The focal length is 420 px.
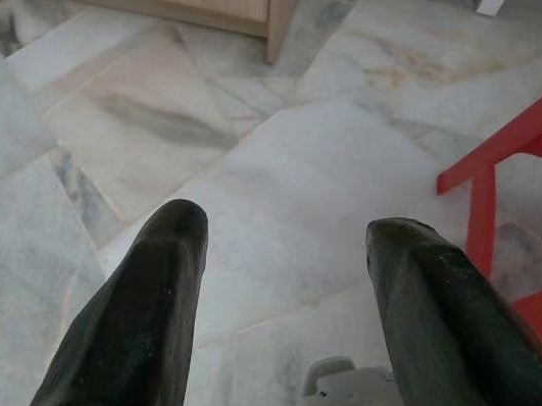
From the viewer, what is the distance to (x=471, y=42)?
81.7 centimetres

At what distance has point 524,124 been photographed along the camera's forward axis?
48.9cm

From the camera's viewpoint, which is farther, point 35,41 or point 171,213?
point 35,41

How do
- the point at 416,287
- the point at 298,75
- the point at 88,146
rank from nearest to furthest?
the point at 416,287 < the point at 88,146 < the point at 298,75

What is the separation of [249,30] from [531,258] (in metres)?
0.579

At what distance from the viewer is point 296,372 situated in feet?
1.775

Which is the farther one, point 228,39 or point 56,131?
point 228,39

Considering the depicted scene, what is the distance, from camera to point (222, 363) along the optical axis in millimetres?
541

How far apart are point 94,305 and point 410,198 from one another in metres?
0.643

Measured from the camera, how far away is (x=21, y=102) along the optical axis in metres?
0.711

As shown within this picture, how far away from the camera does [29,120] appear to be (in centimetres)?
69.2

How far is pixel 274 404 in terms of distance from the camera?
52.3 centimetres

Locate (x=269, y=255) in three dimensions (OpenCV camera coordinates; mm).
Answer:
(-2, 77, 608)

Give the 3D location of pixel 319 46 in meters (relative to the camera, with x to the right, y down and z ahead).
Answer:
(0.093, -0.299, 0.793)

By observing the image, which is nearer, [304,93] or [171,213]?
[171,213]

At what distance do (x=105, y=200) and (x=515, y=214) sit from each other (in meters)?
0.636

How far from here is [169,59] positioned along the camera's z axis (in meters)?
0.767

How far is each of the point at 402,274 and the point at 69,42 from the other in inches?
34.19

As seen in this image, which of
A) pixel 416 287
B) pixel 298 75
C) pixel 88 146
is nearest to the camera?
pixel 416 287

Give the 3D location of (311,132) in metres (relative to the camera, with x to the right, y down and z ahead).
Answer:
(0.068, -0.120, 0.705)

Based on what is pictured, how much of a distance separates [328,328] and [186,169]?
0.325 m

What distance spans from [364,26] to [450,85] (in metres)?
0.203

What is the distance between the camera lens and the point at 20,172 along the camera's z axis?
2.127ft
